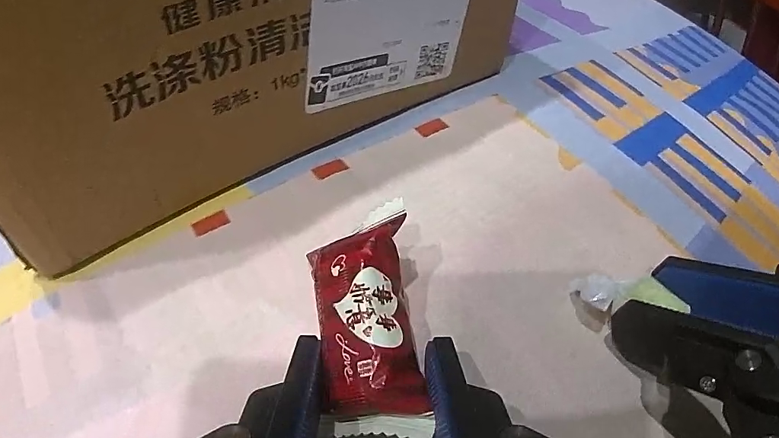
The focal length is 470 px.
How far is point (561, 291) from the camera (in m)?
0.15
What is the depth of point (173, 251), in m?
0.15
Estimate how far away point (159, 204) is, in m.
0.15
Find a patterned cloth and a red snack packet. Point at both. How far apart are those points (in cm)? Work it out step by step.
Patterned cloth: at (690, 172), depth ~ 18.8 cm
Red snack packet: at (372, 375), depth ~ 10.8 cm
Offset in the image plane ~ 16.6 cm
Depth offset = 18.8 - 10.8 = 8.0 cm
Total distance = sqrt(offset in the image plane**2 + depth offset**2) = sqrt(16.6**2 + 8.0**2) = 18.4 cm
